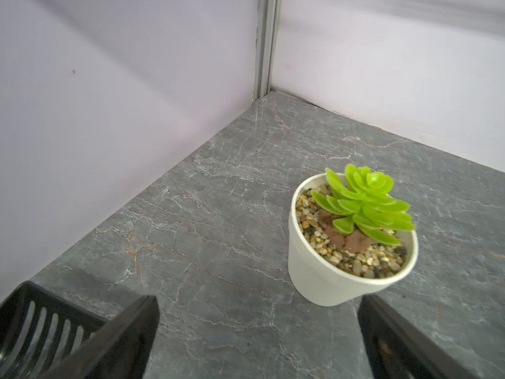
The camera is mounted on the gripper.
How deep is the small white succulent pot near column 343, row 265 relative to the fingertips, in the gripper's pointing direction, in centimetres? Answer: 4.8 cm
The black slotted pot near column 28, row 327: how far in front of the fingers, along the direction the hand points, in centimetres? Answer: 3.6 cm
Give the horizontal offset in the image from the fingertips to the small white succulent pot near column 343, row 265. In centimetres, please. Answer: right 6.2 cm
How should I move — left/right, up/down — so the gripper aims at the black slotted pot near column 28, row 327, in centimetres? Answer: left 16.9 cm; down 7.4 cm
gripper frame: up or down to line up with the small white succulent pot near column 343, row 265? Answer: down
